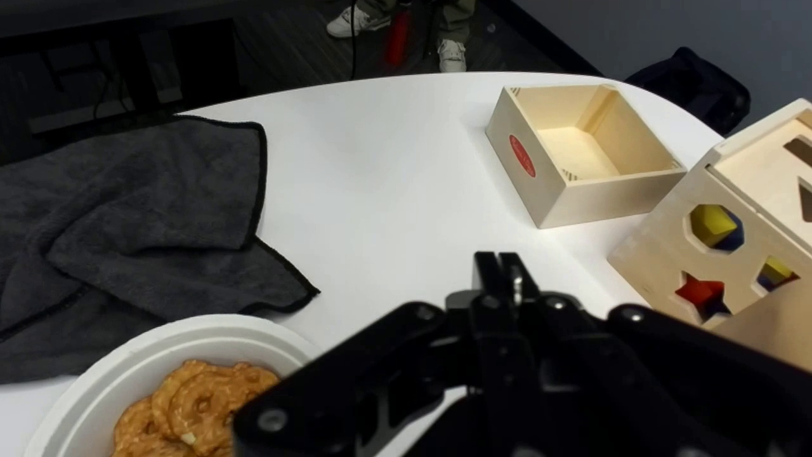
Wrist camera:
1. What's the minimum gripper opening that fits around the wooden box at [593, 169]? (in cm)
Around 14.9cm across.
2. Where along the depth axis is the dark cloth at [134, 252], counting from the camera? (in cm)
32.8cm.
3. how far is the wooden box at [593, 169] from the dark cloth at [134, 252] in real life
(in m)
~0.427m
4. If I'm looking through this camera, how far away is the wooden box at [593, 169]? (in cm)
Close to 48.9cm.
